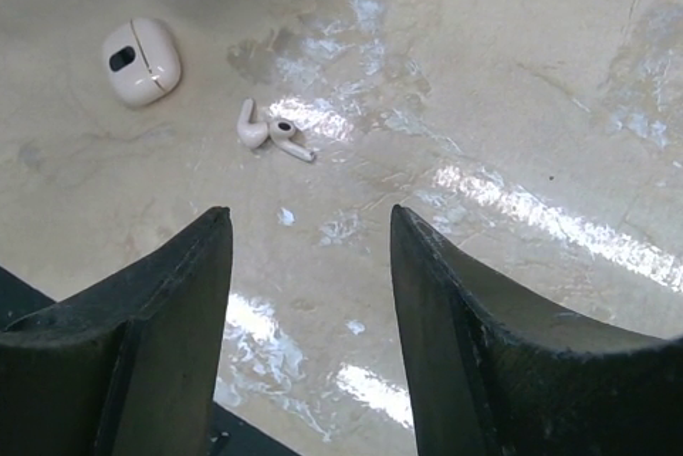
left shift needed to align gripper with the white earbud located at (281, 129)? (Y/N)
Y.

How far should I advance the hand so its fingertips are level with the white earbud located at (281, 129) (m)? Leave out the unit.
0.131

